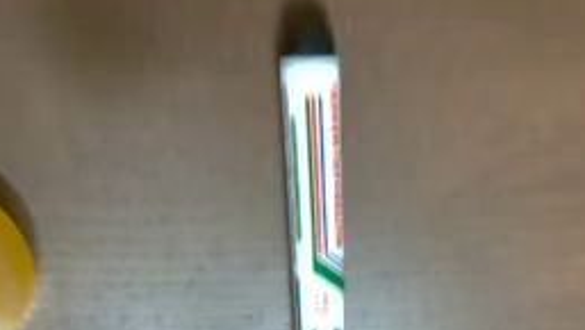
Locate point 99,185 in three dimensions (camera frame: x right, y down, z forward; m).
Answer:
(-0.052, 0.006, 0.210)

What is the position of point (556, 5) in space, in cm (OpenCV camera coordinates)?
(7.7, -4.6, 21.3)

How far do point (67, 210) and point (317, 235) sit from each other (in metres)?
0.069

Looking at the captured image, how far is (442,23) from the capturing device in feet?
0.692

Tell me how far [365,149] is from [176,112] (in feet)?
0.176

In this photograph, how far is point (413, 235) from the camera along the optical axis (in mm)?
219

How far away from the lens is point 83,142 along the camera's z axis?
0.208 metres

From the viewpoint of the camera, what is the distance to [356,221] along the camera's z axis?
21.7cm

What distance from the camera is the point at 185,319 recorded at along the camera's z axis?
0.713 ft

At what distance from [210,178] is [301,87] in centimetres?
3.9

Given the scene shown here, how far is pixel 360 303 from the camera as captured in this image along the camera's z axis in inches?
8.71

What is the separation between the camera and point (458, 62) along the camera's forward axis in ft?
0.698

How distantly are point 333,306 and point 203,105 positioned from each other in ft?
0.215

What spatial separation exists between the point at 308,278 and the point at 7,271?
77 mm

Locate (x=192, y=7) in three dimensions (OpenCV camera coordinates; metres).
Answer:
(-0.026, -0.041, 0.205)

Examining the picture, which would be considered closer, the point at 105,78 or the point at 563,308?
the point at 105,78

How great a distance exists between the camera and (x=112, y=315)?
0.215 metres

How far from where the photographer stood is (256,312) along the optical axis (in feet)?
0.718
